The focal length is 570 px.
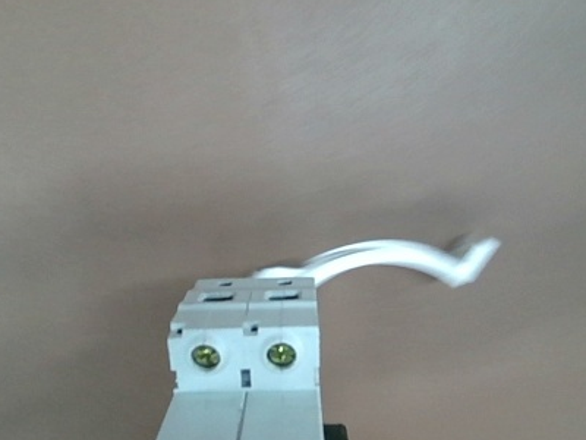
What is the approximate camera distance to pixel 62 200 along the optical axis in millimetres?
242

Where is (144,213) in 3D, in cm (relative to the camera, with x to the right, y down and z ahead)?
(-6.4, -0.3, 24.4)

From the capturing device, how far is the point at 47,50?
0.763 ft

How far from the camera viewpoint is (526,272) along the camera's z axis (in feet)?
0.84

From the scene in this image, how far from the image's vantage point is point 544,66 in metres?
0.24

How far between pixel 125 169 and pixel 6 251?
0.208 feet

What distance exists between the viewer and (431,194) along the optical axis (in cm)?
25.0

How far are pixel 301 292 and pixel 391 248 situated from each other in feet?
0.29

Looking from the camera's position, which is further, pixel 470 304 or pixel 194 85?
pixel 470 304

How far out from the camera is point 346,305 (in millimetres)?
255

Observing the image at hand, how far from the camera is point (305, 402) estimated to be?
0.447 feet

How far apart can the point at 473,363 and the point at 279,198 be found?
0.12m

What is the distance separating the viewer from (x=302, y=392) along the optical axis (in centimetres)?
14.1

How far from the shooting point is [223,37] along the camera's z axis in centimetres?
23.5

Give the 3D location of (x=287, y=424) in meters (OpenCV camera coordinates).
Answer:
(-0.001, 0.047, 0.127)

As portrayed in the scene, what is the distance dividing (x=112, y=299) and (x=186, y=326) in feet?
0.39

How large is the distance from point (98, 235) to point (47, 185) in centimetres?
3.0

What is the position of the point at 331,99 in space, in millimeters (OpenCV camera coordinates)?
(16, -51, 241)

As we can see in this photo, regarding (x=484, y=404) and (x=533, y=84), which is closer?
(x=533, y=84)
